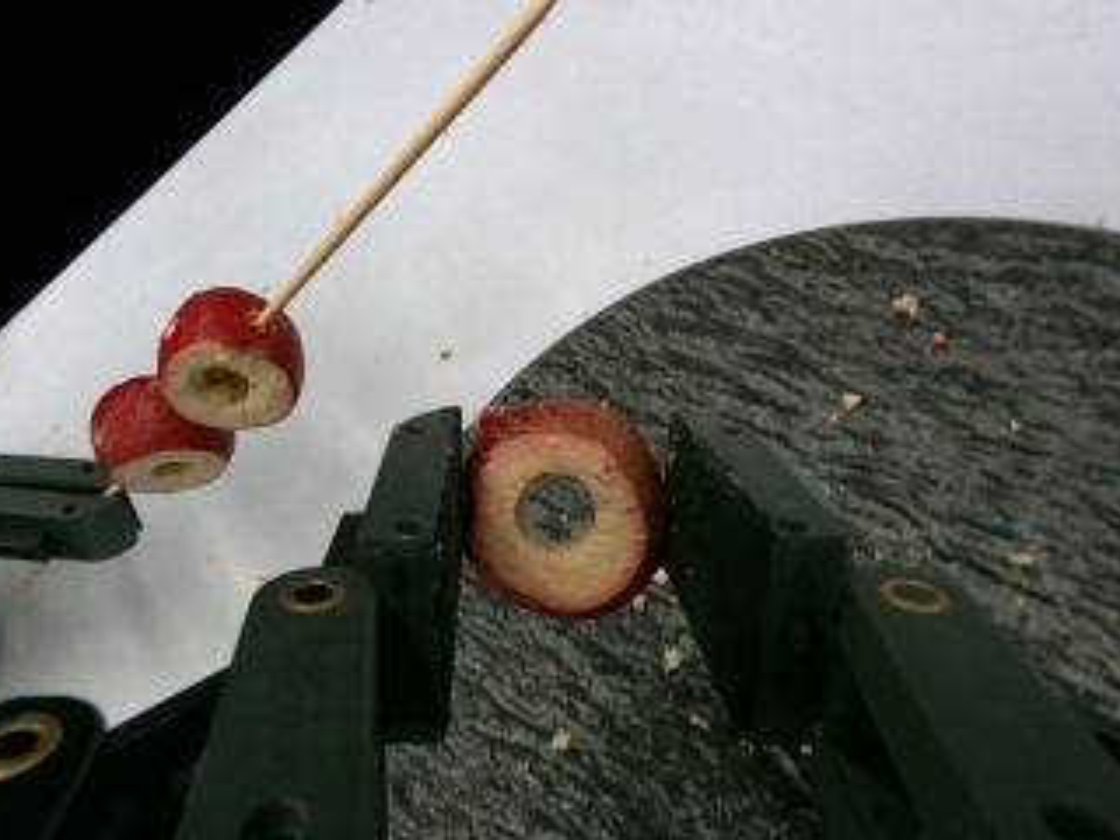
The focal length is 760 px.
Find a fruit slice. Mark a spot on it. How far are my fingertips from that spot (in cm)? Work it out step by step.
Where the fingertips would meet: pixel (559, 463), depth ≈ 11.2 cm
Fruit slice: pixel (565, 558), depth ≈ 9.8 cm
Forward = object depth - fingertip depth = 9.8 - 11.2 = -1.4 cm
Right of the fingertips ≈ 0.0 cm
Down from the fingertips ≈ 1.1 cm
Straight-line distance = sqrt(forward^2 + right^2 + down^2) = sqrt((-1.4)^2 + 0.0^2 + 1.1^2) = 1.8 cm
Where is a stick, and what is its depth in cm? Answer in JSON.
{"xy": [274, 302], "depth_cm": 15.4}
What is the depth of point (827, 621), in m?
0.071
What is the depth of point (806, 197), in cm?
21.3
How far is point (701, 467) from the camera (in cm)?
9.0
